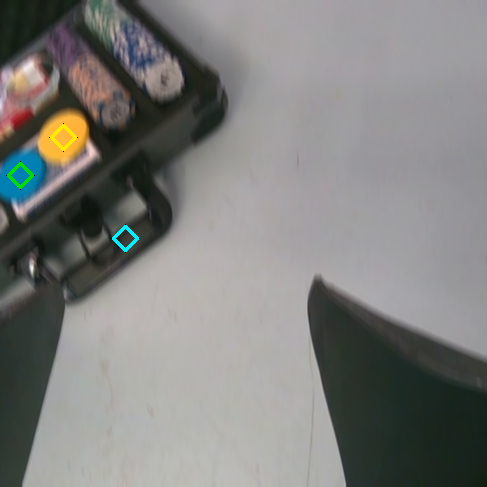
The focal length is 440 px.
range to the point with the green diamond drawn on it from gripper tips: 29.3 centimetres.
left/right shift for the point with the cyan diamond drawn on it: Left 5.2 centimetres.
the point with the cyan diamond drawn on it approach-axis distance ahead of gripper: 15.9 centimetres.
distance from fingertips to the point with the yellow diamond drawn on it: 28.6 centimetres.
